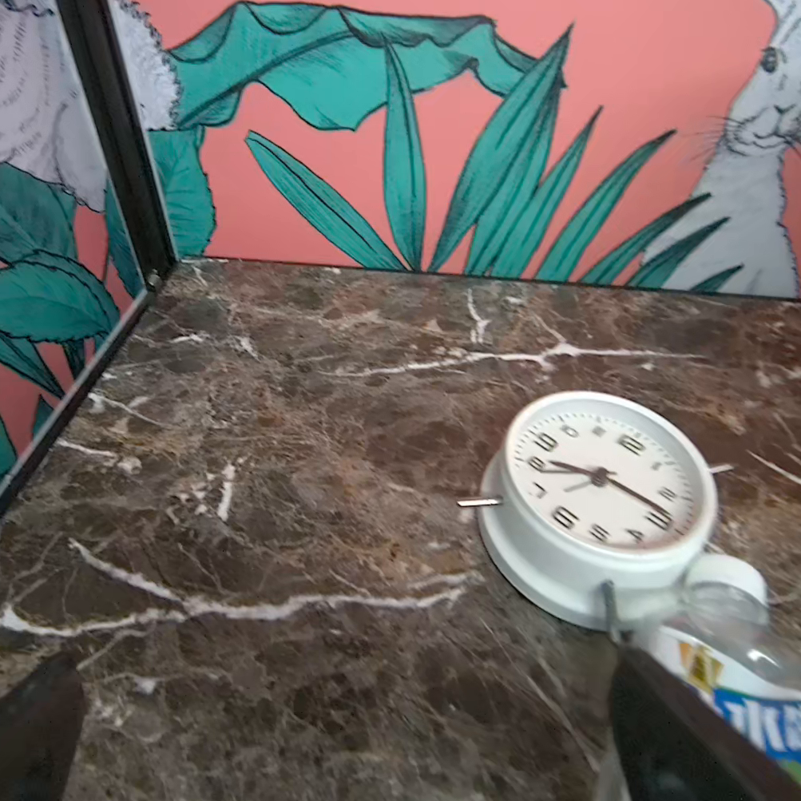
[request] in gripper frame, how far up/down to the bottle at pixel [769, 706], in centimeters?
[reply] 10.0 centimeters down
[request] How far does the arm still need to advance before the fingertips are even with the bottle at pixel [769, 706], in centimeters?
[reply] About 5.9 centimeters
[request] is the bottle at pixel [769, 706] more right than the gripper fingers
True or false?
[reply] True
